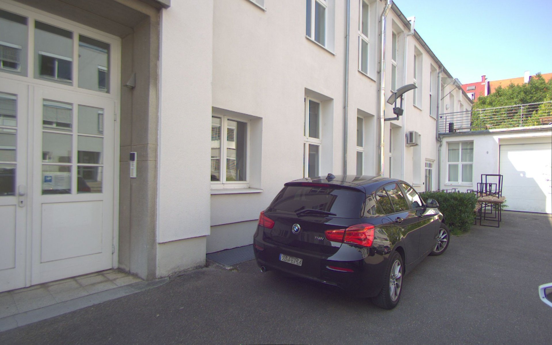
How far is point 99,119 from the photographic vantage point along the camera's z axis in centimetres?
392

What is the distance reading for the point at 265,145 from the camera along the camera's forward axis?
6035 millimetres

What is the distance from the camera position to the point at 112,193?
13.4 ft

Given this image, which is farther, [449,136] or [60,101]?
[449,136]

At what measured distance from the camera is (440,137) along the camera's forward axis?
16.4m

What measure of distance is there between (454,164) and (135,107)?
694 inches

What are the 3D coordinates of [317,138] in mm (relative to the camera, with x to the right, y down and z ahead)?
(1145, -1002, 8200)

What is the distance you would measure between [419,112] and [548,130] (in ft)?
19.1

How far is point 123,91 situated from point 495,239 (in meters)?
8.04

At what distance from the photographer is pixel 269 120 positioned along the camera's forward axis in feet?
19.9

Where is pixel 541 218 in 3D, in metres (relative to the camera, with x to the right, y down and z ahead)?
(9.49, 1.53, 10.20)

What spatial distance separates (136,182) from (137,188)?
0.37ft

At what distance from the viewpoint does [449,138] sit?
16103 millimetres

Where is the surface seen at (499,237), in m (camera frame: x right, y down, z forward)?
(5.29, 1.45, 6.76)

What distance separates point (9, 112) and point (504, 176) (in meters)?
19.2

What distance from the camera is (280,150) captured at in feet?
20.9

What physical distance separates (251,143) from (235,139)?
5.43 feet

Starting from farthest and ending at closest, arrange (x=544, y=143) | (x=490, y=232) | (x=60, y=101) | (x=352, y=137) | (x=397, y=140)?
1. (x=544, y=143)
2. (x=397, y=140)
3. (x=352, y=137)
4. (x=490, y=232)
5. (x=60, y=101)

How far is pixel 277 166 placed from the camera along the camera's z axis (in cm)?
631

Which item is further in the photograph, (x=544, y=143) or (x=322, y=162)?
(x=544, y=143)

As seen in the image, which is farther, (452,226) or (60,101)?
(452,226)

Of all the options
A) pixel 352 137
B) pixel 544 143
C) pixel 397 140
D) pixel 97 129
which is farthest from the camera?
pixel 544 143

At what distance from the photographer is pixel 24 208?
334 cm
